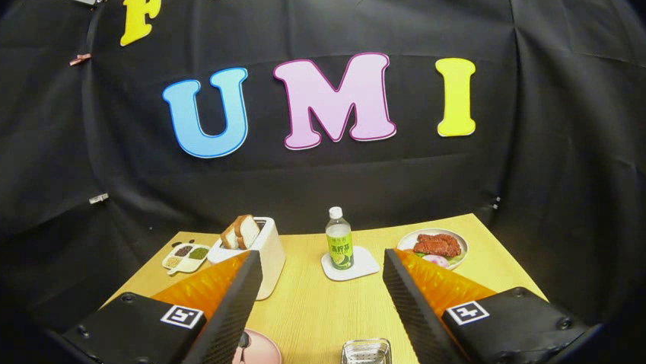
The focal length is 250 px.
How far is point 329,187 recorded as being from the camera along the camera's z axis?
2.881ft

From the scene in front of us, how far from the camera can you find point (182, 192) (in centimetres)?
91.2

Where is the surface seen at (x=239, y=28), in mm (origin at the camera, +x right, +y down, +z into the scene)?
(-287, -581, 652)

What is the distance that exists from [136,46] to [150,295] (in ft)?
3.475

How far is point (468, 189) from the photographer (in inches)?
34.20

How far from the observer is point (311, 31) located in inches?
25.83

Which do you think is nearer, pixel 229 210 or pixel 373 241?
pixel 373 241

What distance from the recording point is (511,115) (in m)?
0.739

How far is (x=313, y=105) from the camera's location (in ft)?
2.499

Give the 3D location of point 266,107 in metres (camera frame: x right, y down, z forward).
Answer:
(-0.186, -0.275, 0.768)

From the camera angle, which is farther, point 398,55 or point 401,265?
point 398,55

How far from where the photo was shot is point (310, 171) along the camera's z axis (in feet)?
2.810

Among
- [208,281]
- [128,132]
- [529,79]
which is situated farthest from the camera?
[128,132]

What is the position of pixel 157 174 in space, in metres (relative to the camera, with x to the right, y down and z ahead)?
(-0.695, -0.017, 0.888)

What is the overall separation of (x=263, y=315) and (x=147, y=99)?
37.39 inches

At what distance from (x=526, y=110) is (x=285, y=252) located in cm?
107.5

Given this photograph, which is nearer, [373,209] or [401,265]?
[401,265]

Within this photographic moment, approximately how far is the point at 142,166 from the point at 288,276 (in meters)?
0.810

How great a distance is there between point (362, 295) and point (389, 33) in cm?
87.5

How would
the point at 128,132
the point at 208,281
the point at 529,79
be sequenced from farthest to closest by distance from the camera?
the point at 128,132
the point at 529,79
the point at 208,281

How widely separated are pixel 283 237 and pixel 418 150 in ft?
1.936

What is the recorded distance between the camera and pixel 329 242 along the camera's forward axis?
1.954ft

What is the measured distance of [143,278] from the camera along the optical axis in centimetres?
60.0
